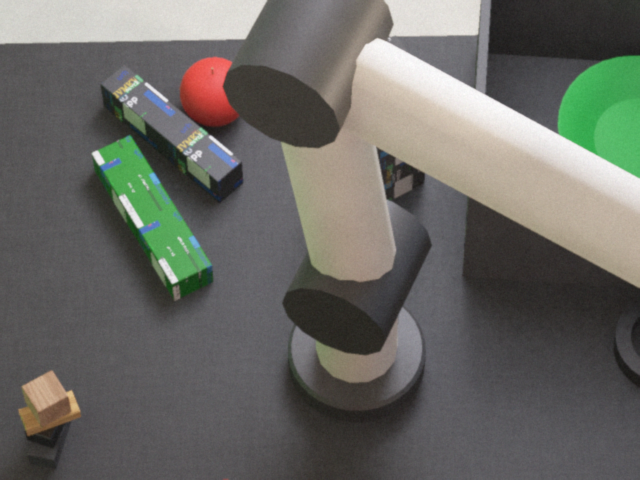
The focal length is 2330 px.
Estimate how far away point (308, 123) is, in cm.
195.7
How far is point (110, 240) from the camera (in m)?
2.497
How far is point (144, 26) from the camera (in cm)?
380.2
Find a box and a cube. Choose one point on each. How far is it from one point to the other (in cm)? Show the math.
Box: at (172, 134), depth ≈ 251.4 cm
Cube: at (46, 399), depth ≈ 229.5 cm
Difference in the image plane ≈ 29.3 cm
Depth difference = 251.4 − 229.5 = 21.9 cm
Straight-line distance = √(difference in the image plane² + depth difference²) = √(29.3² + 21.9²) = 36.6 cm
